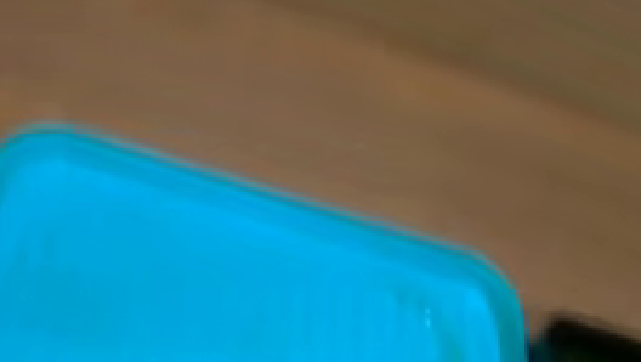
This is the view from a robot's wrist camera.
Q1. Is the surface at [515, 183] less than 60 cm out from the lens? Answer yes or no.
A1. No

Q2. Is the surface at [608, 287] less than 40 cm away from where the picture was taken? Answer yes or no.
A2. No

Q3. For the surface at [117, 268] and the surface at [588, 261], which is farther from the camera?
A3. surface at [588, 261]

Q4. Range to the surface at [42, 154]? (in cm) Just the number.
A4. 53.8

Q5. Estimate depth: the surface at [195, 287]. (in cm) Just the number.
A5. 53.1

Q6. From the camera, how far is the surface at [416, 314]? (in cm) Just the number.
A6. 59.9

